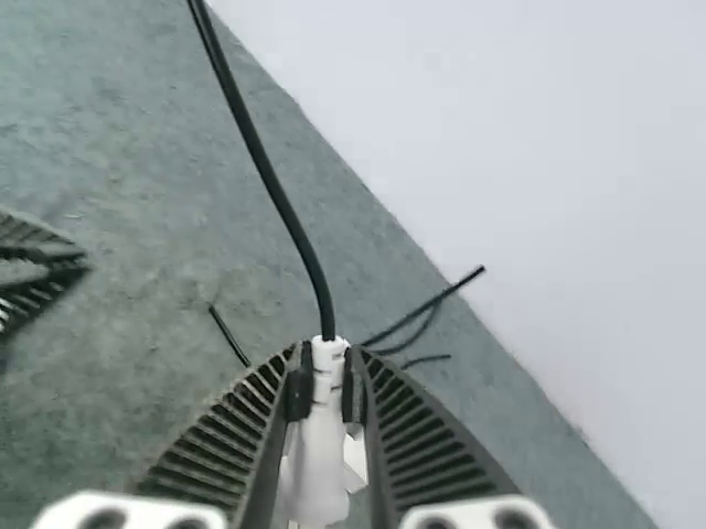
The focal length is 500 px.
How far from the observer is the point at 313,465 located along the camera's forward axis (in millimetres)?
131

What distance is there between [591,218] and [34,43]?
1.766ft

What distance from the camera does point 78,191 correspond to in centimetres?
41.1

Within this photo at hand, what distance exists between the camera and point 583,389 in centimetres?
54.2

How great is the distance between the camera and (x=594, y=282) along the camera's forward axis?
0.483 meters

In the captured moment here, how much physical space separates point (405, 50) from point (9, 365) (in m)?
0.424

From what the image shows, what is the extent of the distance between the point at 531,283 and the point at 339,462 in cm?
43.1

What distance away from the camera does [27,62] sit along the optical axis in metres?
0.444

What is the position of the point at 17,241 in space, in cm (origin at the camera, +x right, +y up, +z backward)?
(-11.4, 0.8, -16.3)

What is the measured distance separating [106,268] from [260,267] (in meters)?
0.128

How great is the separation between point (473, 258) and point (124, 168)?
360 mm

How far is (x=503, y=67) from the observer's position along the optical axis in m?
0.444

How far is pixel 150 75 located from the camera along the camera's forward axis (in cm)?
50.8

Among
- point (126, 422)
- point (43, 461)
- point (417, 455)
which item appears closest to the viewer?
point (417, 455)

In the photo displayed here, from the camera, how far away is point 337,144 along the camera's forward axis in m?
0.590

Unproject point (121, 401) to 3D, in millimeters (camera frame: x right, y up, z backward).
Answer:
(-171, -96, -352)

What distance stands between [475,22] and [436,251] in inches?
9.50

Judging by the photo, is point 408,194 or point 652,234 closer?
point 652,234

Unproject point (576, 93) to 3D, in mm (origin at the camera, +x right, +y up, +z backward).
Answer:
(178, 144, -419)

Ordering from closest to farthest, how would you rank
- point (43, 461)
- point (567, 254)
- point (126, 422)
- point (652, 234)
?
point (43, 461) < point (126, 422) < point (652, 234) < point (567, 254)

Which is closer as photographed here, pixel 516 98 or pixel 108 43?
pixel 516 98

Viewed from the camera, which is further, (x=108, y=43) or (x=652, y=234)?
(x=108, y=43)

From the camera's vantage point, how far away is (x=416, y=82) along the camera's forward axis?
0.499m
